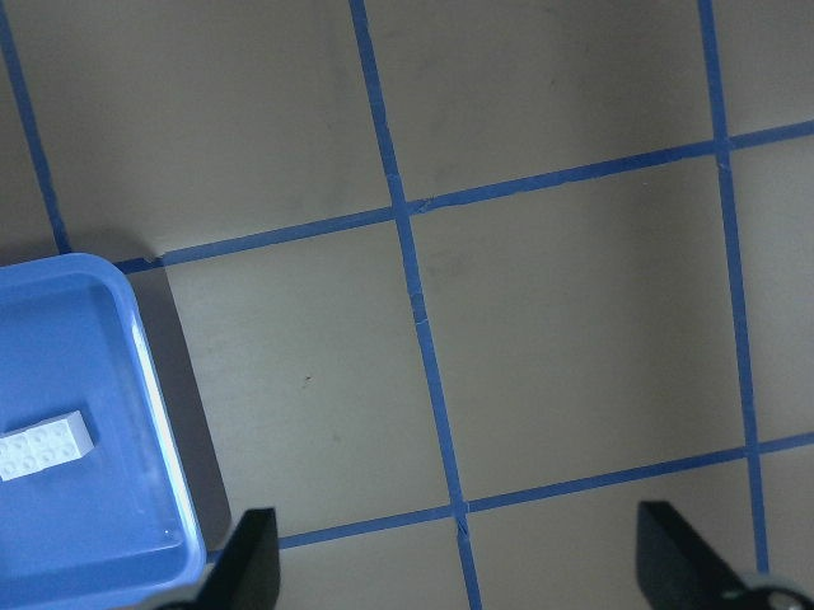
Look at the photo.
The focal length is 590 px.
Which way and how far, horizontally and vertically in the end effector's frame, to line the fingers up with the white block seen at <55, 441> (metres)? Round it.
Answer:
0.27 m to the left; 0.07 m down
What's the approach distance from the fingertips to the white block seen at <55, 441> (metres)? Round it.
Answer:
0.26 m
